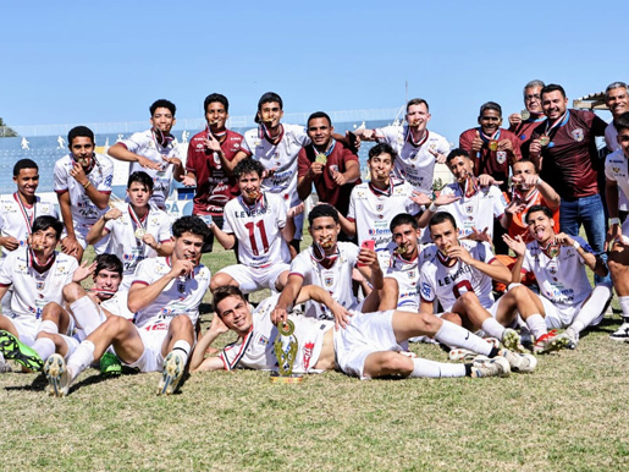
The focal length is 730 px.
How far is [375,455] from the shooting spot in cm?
351

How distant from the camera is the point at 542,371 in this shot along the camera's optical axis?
5168mm

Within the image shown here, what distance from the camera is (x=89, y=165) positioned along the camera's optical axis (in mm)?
7533

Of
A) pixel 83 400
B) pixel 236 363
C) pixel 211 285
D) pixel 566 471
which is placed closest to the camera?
pixel 566 471

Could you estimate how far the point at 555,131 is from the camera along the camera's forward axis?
304 inches

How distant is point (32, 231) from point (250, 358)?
2174mm

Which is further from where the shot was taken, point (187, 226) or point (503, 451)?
point (187, 226)

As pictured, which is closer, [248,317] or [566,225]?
[248,317]

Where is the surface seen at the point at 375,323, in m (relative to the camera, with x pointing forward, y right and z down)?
(5.23, 0.44, 0.63)

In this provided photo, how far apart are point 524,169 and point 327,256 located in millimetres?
2421

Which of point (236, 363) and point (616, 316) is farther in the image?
point (616, 316)

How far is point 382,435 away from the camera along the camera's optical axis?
3794mm

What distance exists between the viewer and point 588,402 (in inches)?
170

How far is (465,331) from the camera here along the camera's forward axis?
5186 mm

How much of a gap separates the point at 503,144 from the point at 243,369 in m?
3.79

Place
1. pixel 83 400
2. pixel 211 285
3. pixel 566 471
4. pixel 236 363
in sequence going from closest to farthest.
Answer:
1. pixel 566 471
2. pixel 83 400
3. pixel 236 363
4. pixel 211 285

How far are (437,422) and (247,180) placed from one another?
3.51 m

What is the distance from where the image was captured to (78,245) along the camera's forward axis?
7.34 meters

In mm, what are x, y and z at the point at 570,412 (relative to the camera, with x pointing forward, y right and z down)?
(4135, 1449, 997)

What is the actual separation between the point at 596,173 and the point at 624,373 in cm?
315

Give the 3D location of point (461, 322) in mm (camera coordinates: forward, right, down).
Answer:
(5996, 1202, 706)

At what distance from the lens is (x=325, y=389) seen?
482cm

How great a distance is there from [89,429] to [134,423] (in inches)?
9.7
